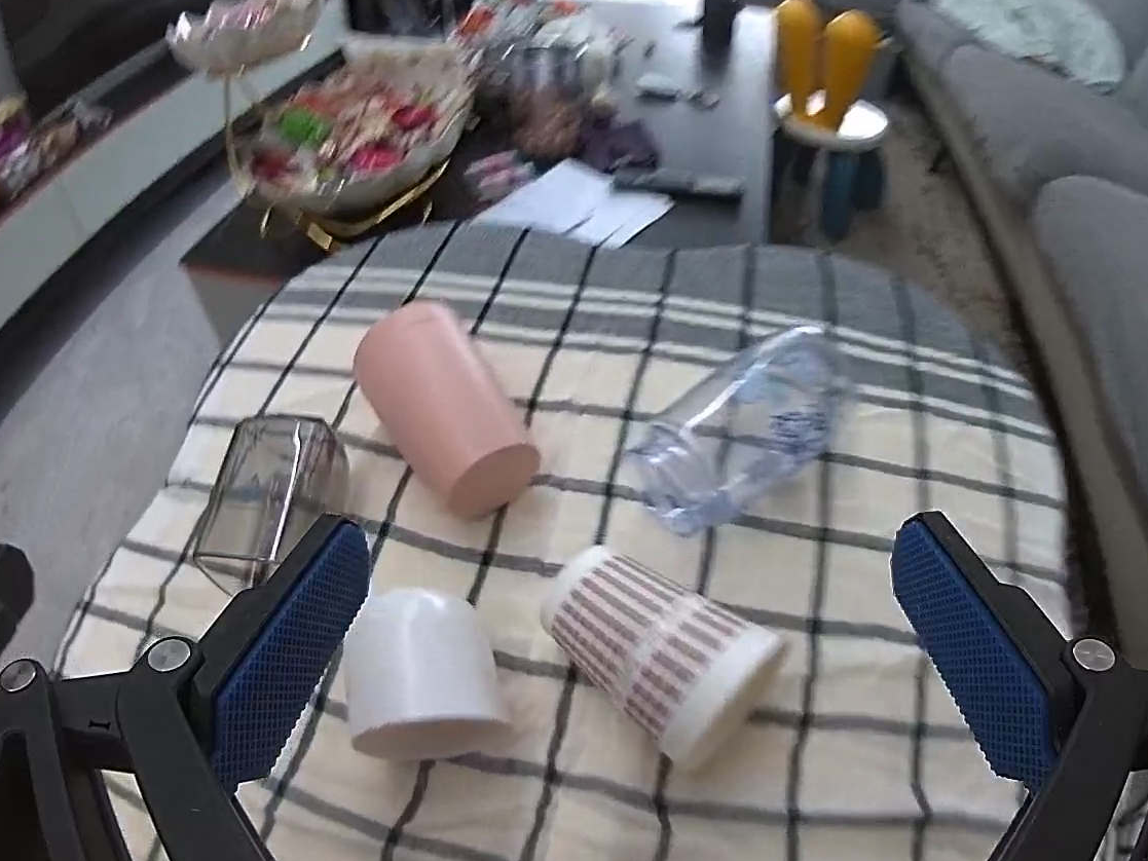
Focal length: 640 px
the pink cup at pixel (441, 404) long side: 12.0 centimeters
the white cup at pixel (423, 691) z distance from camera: 19.7 centimeters
